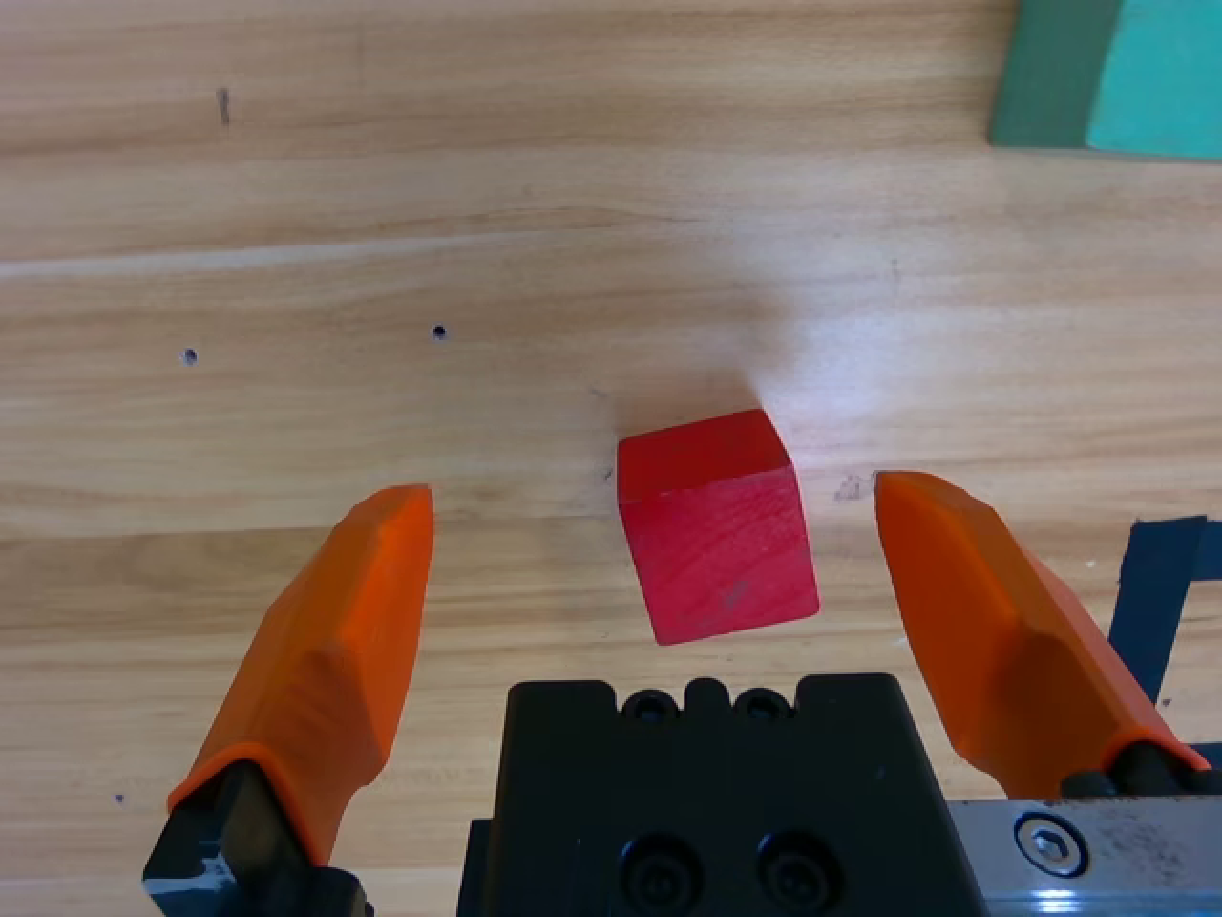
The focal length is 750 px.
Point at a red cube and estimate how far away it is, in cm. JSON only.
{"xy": [720, 526], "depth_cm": 16.7}
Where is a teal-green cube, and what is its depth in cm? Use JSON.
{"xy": [1117, 79], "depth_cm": 13.2}
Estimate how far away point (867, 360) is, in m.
0.19
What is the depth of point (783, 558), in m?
0.17
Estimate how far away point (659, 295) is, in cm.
18.9
